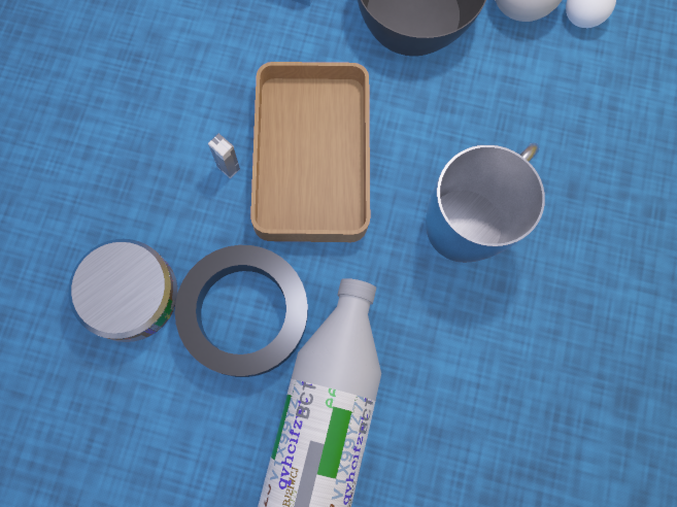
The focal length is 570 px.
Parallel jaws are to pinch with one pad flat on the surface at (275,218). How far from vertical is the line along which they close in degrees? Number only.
0
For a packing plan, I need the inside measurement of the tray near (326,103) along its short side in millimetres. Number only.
96
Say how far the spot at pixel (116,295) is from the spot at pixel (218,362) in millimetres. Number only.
101
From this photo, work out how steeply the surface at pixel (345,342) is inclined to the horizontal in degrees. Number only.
26
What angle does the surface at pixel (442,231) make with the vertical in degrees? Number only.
2
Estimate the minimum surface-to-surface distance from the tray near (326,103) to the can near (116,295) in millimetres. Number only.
81
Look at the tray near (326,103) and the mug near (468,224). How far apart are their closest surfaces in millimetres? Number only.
48
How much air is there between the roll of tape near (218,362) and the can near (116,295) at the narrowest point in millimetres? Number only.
4
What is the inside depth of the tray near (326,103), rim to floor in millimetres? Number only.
22
